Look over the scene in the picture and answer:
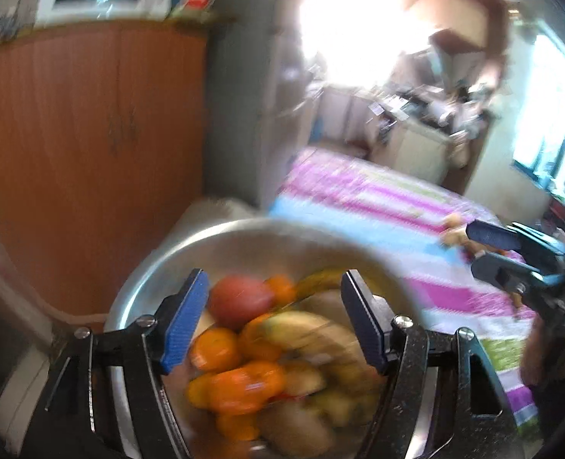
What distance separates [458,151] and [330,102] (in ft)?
6.335

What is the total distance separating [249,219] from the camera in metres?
0.270

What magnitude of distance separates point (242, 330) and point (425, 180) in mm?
1945

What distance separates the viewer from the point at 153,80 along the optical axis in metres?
0.490

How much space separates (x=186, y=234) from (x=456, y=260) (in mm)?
500

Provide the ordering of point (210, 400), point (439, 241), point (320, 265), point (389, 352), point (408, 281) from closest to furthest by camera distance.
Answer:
1. point (389, 352)
2. point (210, 400)
3. point (408, 281)
4. point (320, 265)
5. point (439, 241)

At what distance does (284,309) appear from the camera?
0.828 ft

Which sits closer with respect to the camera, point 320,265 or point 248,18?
point 320,265

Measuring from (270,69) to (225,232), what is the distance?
74.8 cm

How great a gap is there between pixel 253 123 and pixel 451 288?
85.9 cm

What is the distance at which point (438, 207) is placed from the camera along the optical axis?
565 millimetres

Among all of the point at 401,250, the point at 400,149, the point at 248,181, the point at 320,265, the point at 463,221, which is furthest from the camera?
the point at 400,149

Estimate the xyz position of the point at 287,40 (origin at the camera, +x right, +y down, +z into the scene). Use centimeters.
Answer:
(2.9, -72.7, 69.2)

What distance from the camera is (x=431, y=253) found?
40.1 centimetres

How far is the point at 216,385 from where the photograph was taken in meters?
0.156

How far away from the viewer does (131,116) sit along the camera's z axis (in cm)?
47.7

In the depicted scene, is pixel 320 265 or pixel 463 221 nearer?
pixel 320 265

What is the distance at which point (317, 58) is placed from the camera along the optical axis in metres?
2.743

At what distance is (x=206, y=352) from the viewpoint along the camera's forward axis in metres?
0.186

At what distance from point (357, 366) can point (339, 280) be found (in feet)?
0.351

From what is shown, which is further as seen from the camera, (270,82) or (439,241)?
(270,82)

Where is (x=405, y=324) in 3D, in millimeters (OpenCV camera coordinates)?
(44, 35, 71)

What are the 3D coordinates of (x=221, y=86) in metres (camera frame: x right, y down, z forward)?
(-0.233, -0.559, 0.776)
